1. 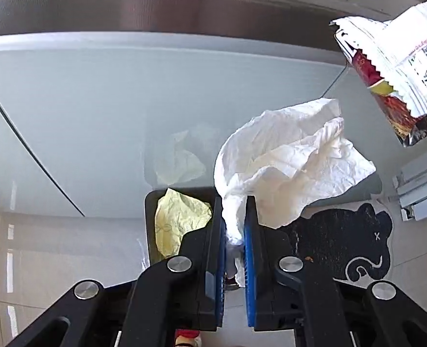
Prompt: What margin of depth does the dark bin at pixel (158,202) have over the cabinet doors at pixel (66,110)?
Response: About 27.7 centimetres

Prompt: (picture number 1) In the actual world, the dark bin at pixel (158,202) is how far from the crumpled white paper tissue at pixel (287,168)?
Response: About 48.1 centimetres

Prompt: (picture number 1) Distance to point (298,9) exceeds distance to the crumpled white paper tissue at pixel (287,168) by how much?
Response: About 5.5 centimetres

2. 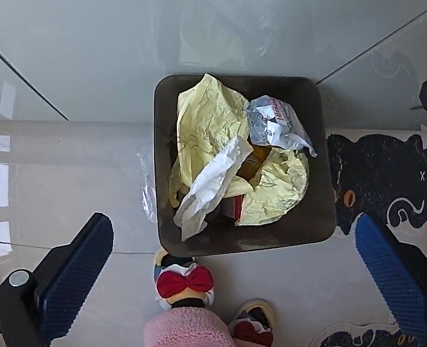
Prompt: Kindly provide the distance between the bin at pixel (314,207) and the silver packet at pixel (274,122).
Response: About 11.8 centimetres

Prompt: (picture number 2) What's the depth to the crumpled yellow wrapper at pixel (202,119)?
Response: About 34.6 centimetres

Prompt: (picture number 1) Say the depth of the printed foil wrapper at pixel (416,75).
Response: About 8.6 centimetres

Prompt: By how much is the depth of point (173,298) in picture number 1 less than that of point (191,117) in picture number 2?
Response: 26.6 centimetres

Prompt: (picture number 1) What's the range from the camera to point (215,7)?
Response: About 17.0 centimetres

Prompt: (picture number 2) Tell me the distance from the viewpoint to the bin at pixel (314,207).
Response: About 35.2 centimetres

